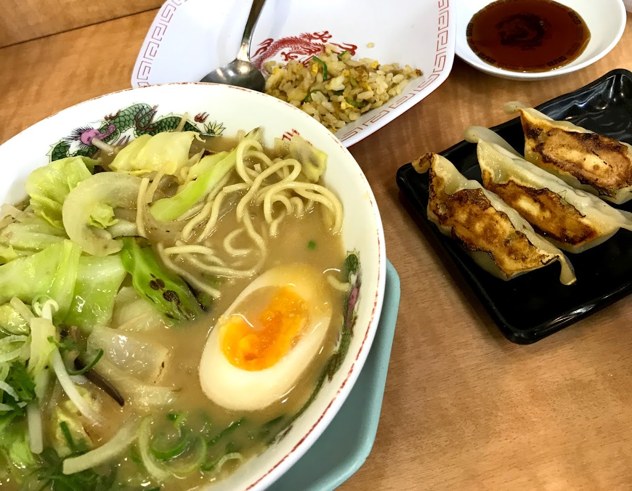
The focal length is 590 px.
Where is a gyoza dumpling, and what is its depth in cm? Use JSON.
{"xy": [486, 224], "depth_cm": 24.8}
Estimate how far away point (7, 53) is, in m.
0.37
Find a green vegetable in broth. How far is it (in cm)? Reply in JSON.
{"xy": [155, 153], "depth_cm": 24.3}
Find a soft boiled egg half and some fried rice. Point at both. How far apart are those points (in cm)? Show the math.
Soft boiled egg half: pixel (267, 338), depth ≈ 20.8 cm
Fried rice: pixel (337, 85), depth ≈ 30.0 cm
Offset in the image plane ≈ 11.7 cm
Depth offset = 30.0 − 20.8 = 9.2 cm
Straight-line distance = √(offset in the image plane² + depth offset²) = √(11.7² + 9.2²) = 14.9 cm
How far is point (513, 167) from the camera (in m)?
0.27
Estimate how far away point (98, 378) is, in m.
0.20
